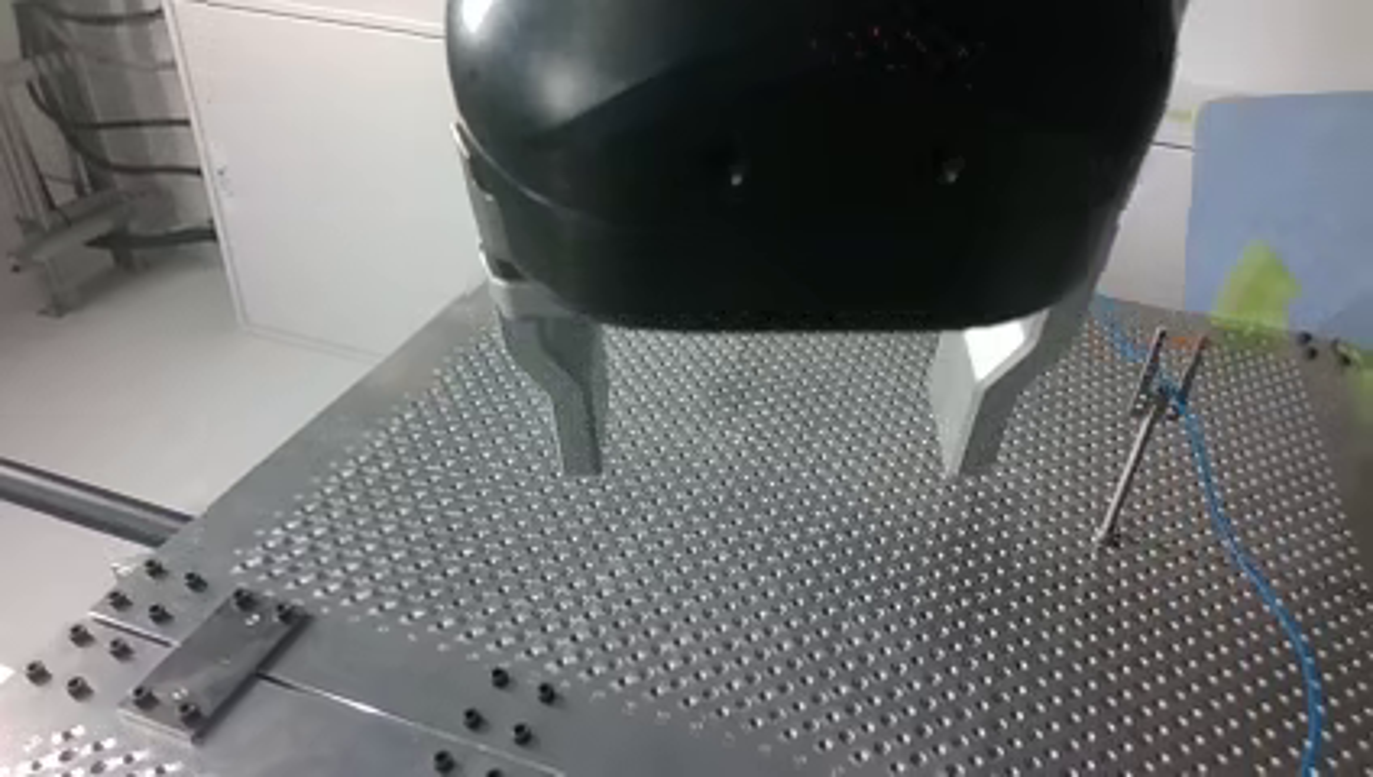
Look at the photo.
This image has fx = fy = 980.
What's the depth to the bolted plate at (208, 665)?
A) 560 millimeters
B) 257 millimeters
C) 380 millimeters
A)
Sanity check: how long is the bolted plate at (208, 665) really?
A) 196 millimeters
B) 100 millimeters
B)
